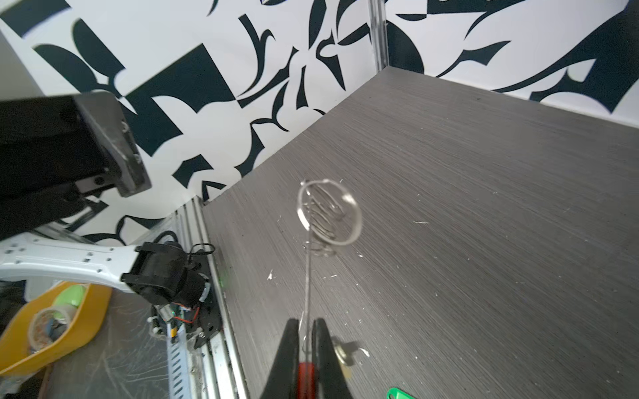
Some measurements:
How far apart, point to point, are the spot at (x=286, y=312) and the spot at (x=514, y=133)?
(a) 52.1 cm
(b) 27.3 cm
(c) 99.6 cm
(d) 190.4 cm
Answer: a
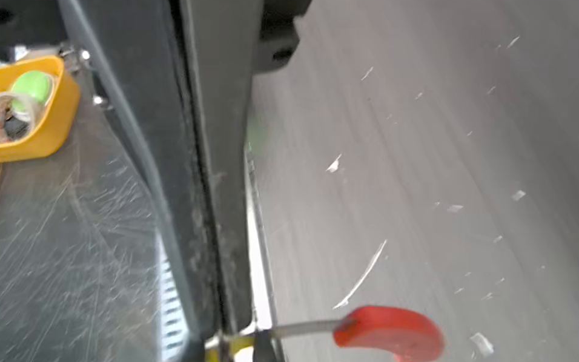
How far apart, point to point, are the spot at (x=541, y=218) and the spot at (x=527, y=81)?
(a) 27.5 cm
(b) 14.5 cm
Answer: b
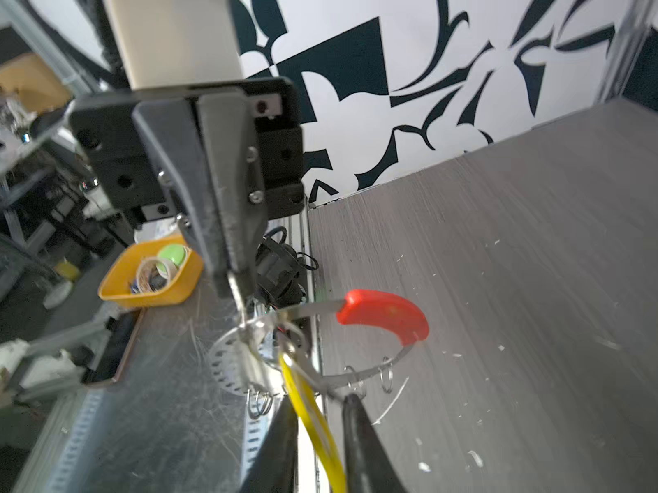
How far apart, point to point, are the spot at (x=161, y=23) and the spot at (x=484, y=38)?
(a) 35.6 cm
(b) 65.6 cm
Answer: b
